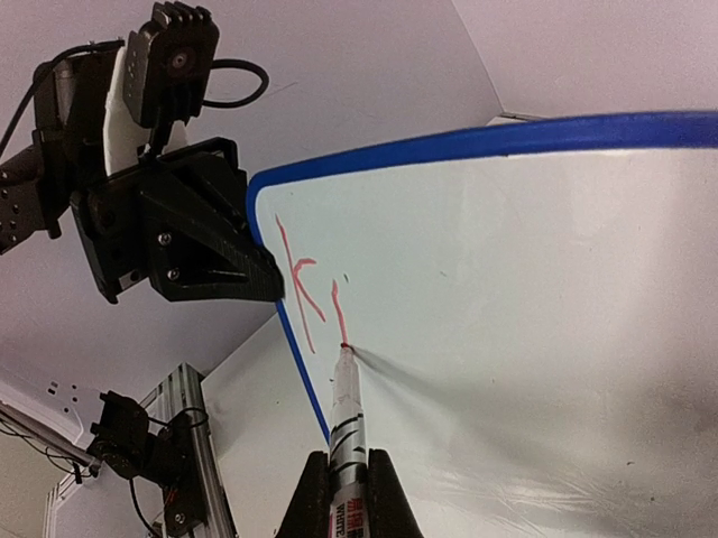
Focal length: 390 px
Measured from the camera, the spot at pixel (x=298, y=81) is 51.7 cm away.
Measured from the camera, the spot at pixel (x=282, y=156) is 55.1 cm away.
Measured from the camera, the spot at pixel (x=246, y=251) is 15.5 cm away.
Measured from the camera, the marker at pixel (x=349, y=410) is 10.3 cm away.
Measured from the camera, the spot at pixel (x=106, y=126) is 15.3 cm away.
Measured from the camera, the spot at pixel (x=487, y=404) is 9.8 cm away.
